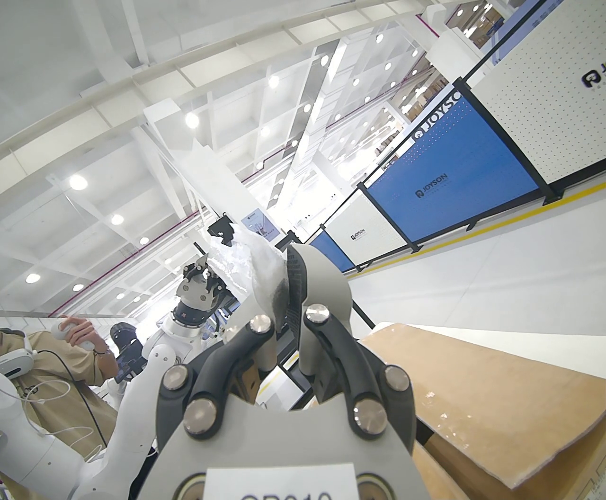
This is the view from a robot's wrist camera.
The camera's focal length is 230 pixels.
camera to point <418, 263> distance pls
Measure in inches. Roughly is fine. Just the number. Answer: 101
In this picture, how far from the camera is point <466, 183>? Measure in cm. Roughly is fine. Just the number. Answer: 202
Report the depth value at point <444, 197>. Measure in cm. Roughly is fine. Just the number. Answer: 223
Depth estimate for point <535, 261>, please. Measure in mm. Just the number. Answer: 1304
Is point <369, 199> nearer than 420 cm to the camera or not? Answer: Yes.
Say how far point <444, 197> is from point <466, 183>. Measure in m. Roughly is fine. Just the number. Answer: 0.24
